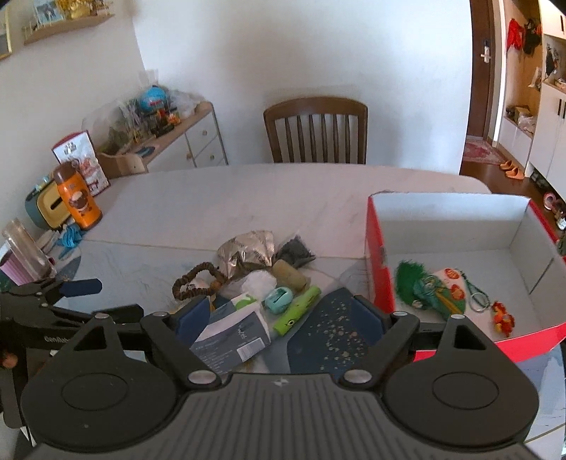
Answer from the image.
How far from the camera would you say point (171, 137) is? 37 inches
Please tell me the depth of point (263, 102) as seen from the camera. 46 inches
What's the depth to point (196, 277)? 15 inches
